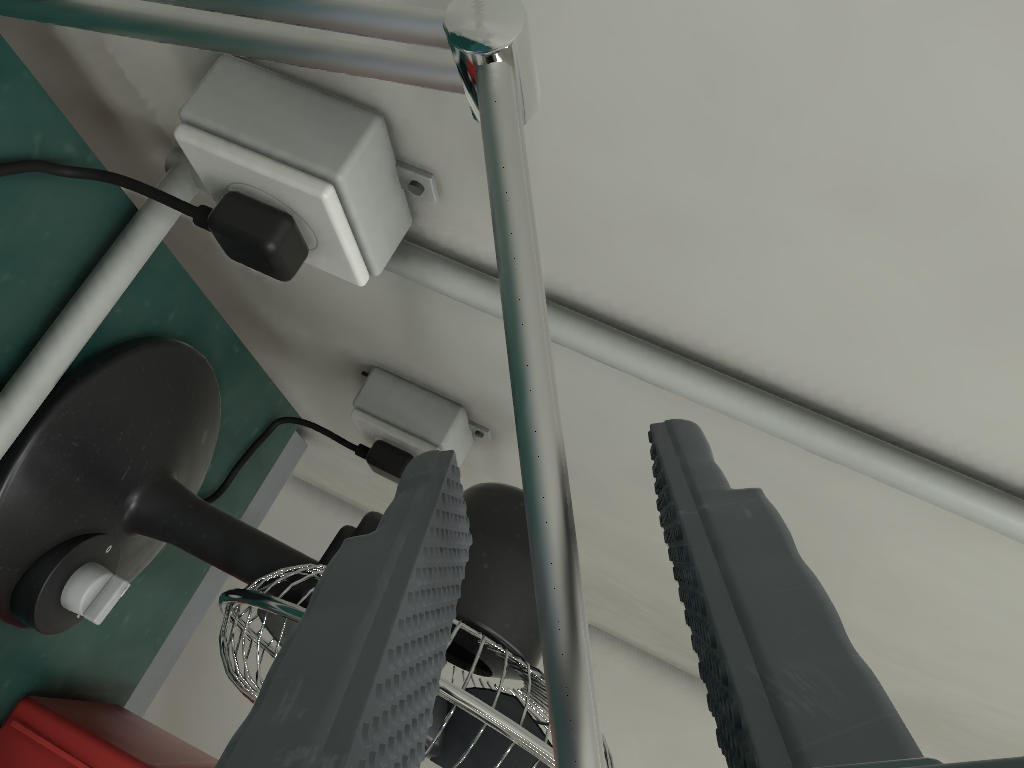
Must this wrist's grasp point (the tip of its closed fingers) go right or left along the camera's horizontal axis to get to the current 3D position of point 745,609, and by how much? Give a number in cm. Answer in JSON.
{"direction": "right", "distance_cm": 2.0}

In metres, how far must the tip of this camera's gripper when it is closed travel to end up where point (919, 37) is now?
0.157

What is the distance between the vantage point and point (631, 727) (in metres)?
1.476

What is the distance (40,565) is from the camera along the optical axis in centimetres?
52.9

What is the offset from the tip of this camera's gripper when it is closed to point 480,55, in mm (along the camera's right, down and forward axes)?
(-17, -92, -24)

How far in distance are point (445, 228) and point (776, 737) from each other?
1.314 ft

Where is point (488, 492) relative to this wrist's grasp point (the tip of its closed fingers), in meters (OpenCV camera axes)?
(-0.026, 0.045, 0.351)

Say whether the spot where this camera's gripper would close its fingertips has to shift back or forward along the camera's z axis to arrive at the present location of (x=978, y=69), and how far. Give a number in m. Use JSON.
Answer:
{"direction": "forward", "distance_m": 0.031}

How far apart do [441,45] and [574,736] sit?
143mm

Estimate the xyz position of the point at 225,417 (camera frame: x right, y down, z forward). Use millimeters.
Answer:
(-233, 27, 716)

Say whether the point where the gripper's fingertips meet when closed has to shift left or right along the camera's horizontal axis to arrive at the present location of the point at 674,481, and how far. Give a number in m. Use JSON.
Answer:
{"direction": "right", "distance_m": 0.020}

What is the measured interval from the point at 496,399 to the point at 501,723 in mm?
315

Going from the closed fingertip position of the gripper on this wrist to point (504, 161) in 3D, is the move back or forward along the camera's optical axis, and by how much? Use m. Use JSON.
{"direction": "back", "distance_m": 0.027}

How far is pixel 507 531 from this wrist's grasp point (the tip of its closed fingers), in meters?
0.333

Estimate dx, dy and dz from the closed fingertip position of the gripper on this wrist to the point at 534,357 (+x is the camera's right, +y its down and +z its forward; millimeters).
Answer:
(-7, -28, -37)

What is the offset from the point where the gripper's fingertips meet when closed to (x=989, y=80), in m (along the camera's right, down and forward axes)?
(0.119, -0.106, 0.033)

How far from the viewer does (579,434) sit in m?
0.665

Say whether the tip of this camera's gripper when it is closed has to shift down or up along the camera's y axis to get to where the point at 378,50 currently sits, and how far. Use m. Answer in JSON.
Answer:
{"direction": "up", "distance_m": 0.103}

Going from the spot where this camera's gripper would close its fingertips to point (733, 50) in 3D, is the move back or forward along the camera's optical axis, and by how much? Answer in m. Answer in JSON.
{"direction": "forward", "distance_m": 0.065}

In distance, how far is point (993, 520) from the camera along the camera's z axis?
0.422 meters
